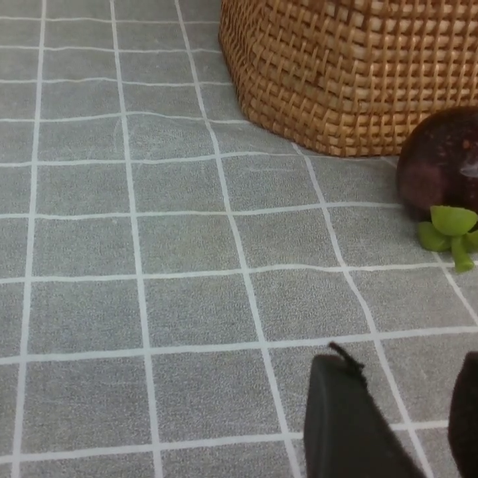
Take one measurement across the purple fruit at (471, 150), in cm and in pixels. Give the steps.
Actual size ≈ 4.7 cm
Endpoints: (468, 208), (475, 107)
Size in the image = √((475 − 468)² + (208 − 107)²) = 101 px
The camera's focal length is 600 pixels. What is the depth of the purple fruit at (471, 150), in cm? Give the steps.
Depth = focal length × actual size ÷ size in the image = 600 × 4.7 ÷ 101 = 27.9 cm
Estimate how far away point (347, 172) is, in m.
0.32
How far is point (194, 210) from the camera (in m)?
0.29
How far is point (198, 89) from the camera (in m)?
0.37
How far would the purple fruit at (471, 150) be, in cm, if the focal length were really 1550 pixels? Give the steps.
Depth = focal length × actual size ÷ size in the image = 1550 × 4.7 ÷ 101 = 72.1 cm
